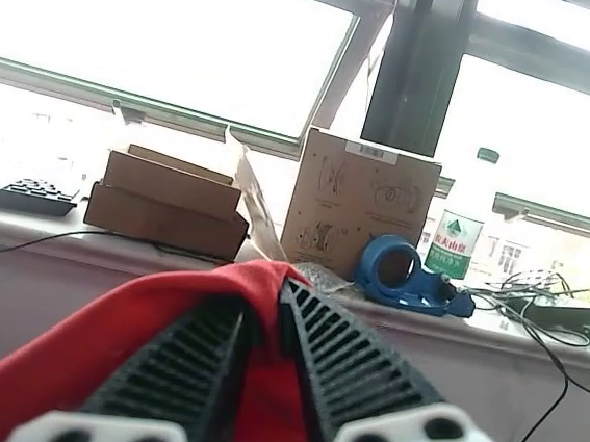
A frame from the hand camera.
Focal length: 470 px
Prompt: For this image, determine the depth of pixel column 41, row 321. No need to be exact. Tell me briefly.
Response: Pixel column 41, row 321 sits about 57 cm away.

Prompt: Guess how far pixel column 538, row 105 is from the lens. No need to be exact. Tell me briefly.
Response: It's about 83 cm away.

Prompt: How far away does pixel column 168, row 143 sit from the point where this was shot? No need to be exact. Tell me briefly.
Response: It's about 79 cm away.

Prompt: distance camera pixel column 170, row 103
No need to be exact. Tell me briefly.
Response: About 77 cm.

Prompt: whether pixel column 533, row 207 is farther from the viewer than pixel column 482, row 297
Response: Yes

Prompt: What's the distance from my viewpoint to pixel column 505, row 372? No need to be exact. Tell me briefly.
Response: It's about 68 cm away.

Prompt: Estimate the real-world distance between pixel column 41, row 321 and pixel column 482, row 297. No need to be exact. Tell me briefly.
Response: Looks like 60 cm.

